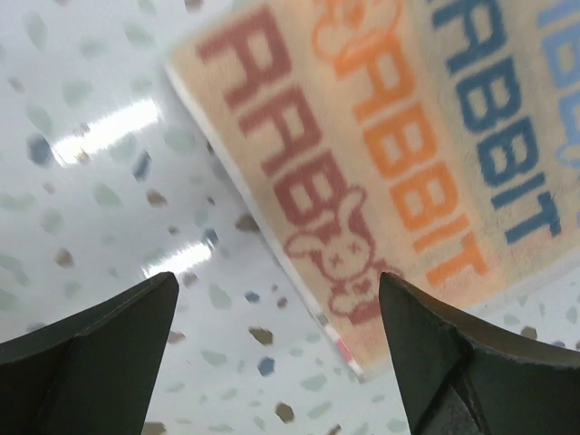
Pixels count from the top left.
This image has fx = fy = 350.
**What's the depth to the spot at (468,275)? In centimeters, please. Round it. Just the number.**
25

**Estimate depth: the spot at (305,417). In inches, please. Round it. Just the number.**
11

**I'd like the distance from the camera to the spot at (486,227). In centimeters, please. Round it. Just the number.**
25

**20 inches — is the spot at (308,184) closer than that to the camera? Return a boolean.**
true

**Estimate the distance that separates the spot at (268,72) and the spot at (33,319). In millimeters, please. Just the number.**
209

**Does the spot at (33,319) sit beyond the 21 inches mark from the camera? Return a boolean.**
false

